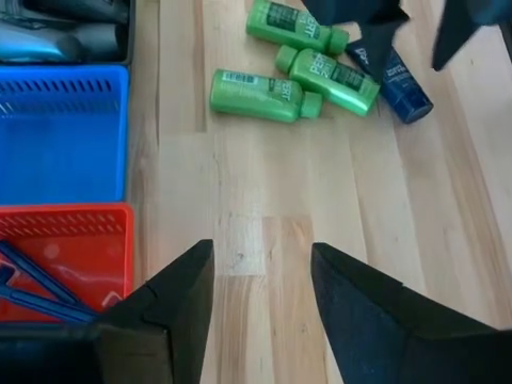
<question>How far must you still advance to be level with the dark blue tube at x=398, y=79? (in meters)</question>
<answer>About 0.237m.</answer>
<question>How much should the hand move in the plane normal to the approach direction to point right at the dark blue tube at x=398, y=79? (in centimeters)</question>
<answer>14.1cm to the right, 4.8cm up.</answer>
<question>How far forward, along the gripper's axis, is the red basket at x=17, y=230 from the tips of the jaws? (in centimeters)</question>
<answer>About 14.0cm.</answer>
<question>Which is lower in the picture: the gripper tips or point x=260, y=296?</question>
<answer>Point x=260, y=296.</answer>
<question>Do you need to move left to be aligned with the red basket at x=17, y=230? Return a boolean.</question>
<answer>True</answer>
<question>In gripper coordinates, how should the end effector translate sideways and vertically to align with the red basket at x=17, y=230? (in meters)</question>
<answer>0.175m to the left, 0.060m down.</answer>
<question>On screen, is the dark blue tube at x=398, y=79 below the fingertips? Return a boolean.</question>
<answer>False.</answer>
